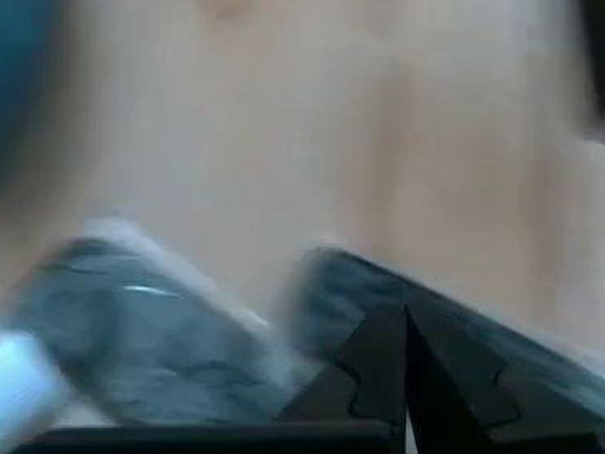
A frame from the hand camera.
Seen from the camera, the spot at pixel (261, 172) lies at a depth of 13.2 cm.
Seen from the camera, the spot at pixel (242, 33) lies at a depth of 15.1 cm.
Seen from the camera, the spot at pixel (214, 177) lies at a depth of 13.0 cm.
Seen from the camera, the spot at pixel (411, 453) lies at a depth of 10.8 cm.
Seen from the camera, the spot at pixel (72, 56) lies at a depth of 13.8 cm.
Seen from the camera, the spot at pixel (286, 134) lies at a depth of 13.8 cm.
